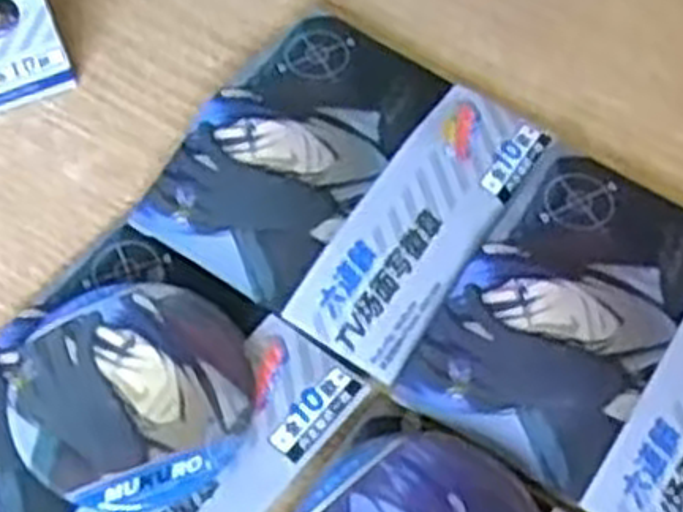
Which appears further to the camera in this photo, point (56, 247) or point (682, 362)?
point (56, 247)

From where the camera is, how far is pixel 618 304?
0.272 meters

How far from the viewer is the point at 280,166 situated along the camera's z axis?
11.60 inches

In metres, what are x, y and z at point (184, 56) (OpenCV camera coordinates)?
(-0.046, -0.058, 0.330)

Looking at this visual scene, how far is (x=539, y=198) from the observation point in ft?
0.946

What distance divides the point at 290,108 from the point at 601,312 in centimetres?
9.8

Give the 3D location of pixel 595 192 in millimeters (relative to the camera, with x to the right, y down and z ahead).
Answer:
(65, -16, 290)

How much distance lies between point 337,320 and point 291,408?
0.026m

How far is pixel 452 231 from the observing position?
0.288 meters

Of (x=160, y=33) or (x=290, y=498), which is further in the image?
(x=160, y=33)

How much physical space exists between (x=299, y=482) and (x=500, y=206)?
8.8 centimetres

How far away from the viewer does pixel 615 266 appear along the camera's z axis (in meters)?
0.278

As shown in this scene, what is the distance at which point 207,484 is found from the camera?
26.0cm

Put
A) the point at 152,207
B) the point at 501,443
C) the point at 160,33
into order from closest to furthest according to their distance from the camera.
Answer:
the point at 501,443 < the point at 152,207 < the point at 160,33

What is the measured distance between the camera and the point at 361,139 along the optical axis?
0.298 meters

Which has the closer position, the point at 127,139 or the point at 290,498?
the point at 290,498

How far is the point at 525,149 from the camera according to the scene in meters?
0.300

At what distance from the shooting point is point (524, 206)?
28.8 centimetres

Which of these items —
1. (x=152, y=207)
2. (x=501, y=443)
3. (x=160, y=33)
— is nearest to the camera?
(x=501, y=443)

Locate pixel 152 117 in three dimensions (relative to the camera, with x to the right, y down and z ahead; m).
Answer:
(-0.053, -0.039, 0.319)

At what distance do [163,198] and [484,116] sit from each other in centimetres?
8.8

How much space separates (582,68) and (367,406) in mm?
122

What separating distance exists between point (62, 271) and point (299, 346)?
0.067 m
